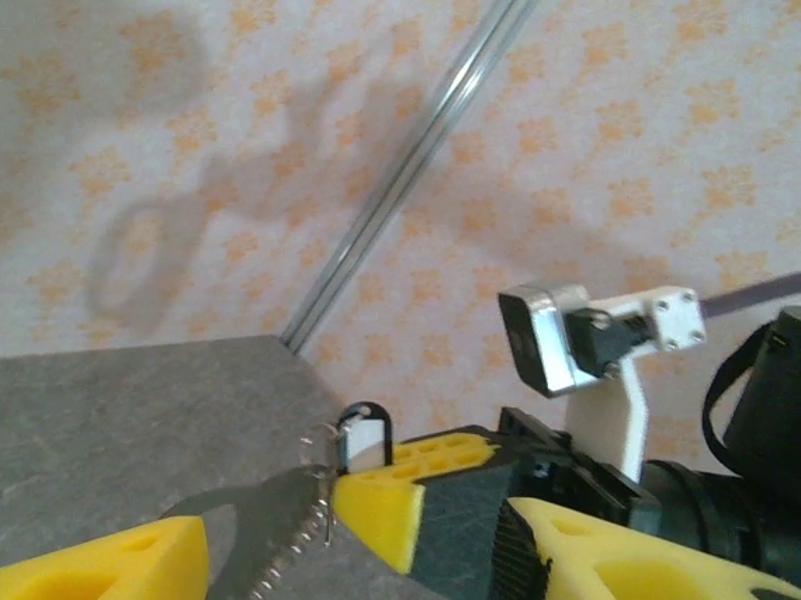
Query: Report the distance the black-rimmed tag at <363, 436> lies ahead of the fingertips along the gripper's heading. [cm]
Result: 10.6 centimetres
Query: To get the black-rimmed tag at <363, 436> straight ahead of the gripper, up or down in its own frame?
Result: down
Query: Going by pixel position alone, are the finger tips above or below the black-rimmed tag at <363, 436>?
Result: below
